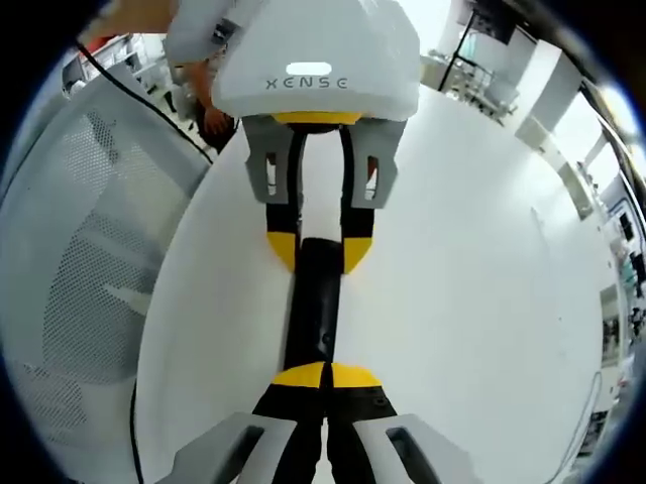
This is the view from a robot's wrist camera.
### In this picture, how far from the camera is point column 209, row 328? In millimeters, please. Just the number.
164

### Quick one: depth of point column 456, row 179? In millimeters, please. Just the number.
268

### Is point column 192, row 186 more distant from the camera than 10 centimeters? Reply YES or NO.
YES

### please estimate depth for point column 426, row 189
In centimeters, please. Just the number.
25.0

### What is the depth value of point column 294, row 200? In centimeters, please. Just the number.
13.3

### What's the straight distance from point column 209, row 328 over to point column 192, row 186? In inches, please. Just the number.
7.1

